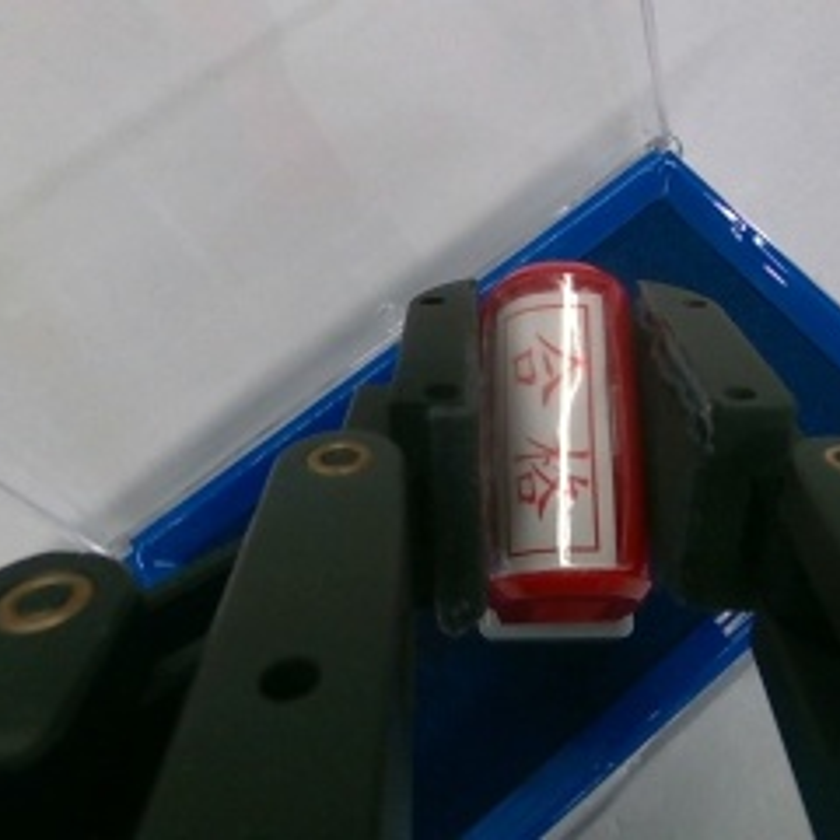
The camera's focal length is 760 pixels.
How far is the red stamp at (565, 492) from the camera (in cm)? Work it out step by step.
True span ≈ 5.3 cm
Opposite edges: (565, 264), (565, 638)
Span in the image = 638 − 264 = 374 px
Distance from the camera = focal length × true span ÷ span in the image = 760 × 5.3 ÷ 374 = 10.8 cm
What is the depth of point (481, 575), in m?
0.091
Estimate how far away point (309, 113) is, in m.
0.184
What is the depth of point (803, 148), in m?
0.174
